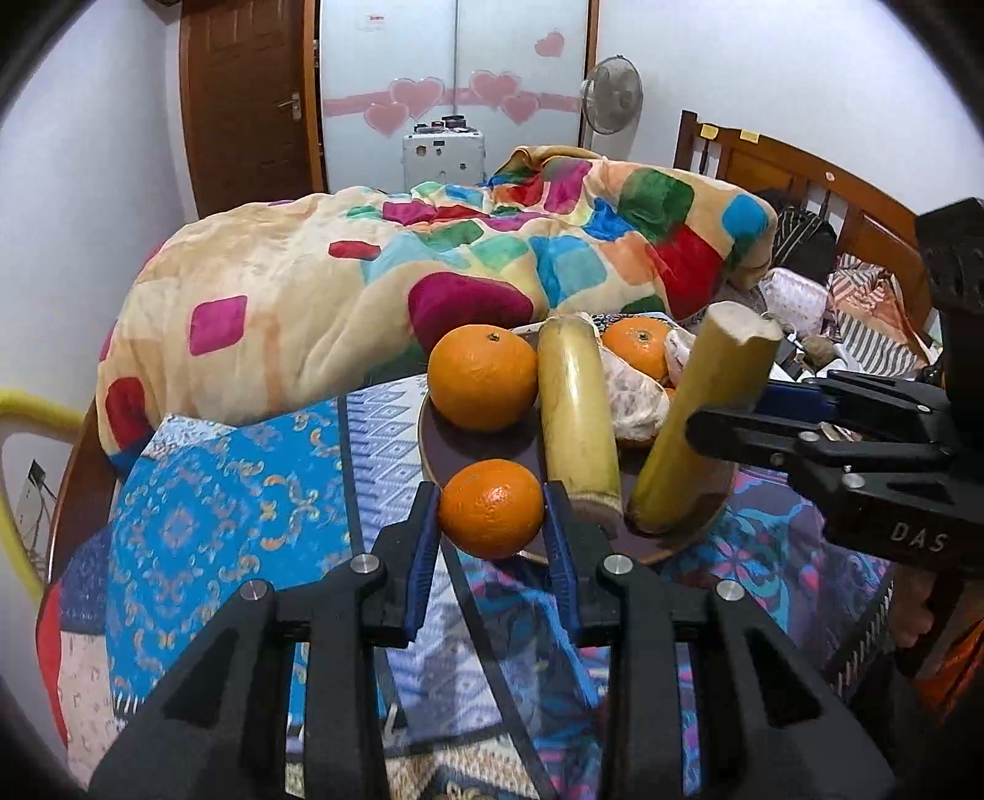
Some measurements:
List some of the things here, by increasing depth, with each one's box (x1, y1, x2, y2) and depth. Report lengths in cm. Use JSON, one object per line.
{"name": "peeled white fruit", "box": [599, 345, 670, 448], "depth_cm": 19.6}
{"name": "peeled white fruit", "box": [665, 328, 696, 386], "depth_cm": 20.4}
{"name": "brown plate", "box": [418, 396, 736, 564], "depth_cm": 20.9}
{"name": "colorful blanket", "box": [97, 148, 776, 470], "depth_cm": 40.0}
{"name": "gray electric fan", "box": [581, 55, 643, 135], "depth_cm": 123.1}
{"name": "white suitcase", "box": [402, 126, 485, 192], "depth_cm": 139.3}

